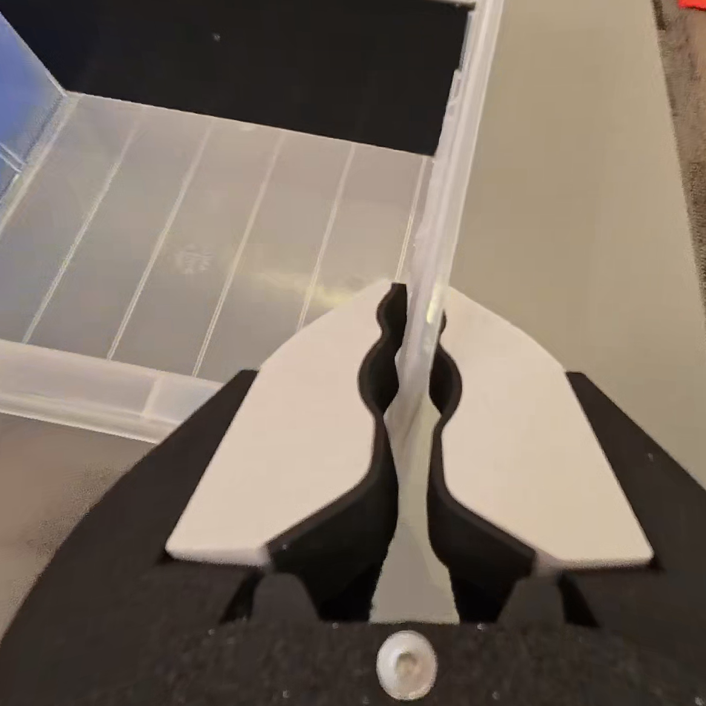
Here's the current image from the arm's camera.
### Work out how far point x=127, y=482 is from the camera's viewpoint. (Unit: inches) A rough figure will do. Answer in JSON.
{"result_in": 3}

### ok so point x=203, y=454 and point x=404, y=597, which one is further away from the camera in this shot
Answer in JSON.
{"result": "point x=404, y=597"}

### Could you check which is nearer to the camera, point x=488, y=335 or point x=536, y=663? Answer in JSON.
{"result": "point x=536, y=663"}

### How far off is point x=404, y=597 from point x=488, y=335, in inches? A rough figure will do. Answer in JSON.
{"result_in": 7}

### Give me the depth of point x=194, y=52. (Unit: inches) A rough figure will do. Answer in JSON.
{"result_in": 8}

